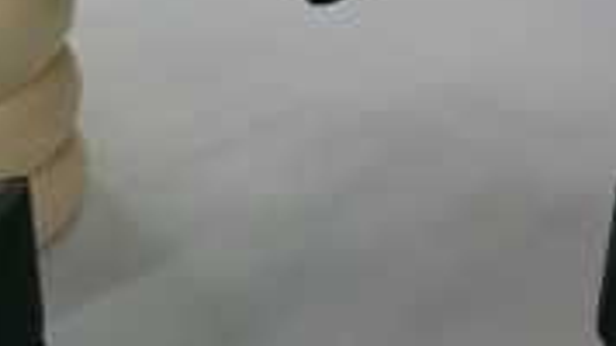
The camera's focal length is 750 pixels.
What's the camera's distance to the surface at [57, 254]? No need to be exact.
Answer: Approximately 258 mm.
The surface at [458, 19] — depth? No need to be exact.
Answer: Approximately 467 mm.
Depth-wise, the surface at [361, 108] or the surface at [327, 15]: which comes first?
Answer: The surface at [361, 108].
